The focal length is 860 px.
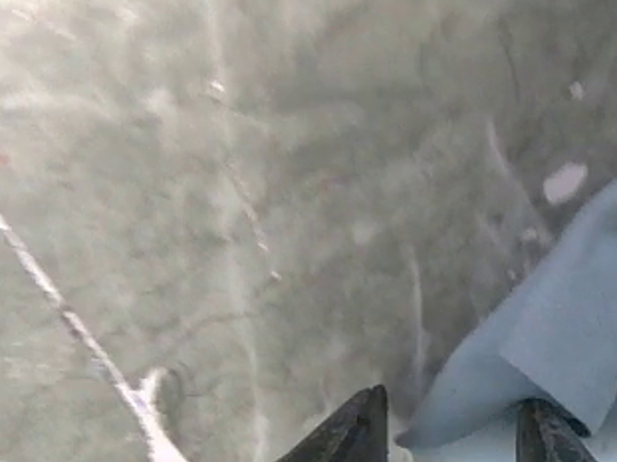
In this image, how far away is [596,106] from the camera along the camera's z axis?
0.443ft

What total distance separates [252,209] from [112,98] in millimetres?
26

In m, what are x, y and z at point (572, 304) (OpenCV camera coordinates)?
(0.044, 0.012, 0.138)

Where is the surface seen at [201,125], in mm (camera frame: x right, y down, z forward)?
(-16, -16, 140)

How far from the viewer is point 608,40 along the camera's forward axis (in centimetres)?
13.1

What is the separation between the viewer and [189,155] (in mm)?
142

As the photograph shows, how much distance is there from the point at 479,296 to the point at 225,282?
0.142 feet

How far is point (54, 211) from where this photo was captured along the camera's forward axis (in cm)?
14.7

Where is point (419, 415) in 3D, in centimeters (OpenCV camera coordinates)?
(2.0, 3.4, 15.5)

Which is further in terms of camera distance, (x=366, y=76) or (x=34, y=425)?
(x=34, y=425)

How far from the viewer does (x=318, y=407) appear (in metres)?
0.158

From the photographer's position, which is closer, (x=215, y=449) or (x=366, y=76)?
(x=366, y=76)

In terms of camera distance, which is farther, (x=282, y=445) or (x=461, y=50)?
(x=282, y=445)

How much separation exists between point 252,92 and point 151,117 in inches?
0.63

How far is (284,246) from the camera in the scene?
147 mm

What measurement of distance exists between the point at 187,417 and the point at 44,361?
2.6 centimetres

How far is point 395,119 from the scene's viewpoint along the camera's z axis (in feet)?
0.453

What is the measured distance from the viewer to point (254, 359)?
15.5 centimetres

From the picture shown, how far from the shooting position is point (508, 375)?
13.9 cm

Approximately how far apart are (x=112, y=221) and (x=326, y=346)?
41 mm

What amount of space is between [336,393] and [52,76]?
0.069 meters
